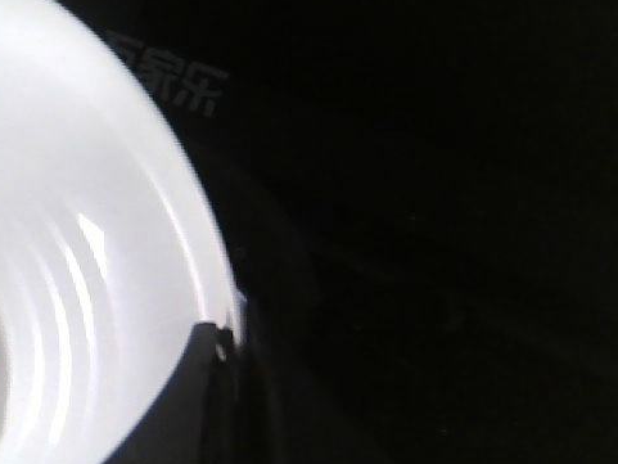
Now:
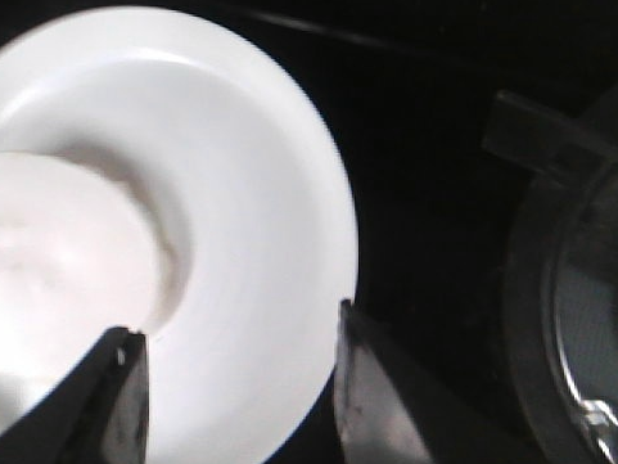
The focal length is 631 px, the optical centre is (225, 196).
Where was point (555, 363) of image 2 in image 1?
out of view
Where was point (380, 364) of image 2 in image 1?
on the gripper
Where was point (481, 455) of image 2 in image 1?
on the gripper
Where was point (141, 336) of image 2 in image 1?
on the gripper
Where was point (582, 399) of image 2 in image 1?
out of view
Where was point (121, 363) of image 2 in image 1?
on the gripper
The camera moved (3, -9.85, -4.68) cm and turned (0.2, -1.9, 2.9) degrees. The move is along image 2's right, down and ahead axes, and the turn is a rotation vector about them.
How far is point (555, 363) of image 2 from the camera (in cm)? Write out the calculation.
Same point in image 1: out of view, so can't triangulate
Depth ≈ 19.6 cm
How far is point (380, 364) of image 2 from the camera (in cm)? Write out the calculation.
Same point in image 1: it moves with the camera, so can't triangulate
Depth ≈ 9.2 cm
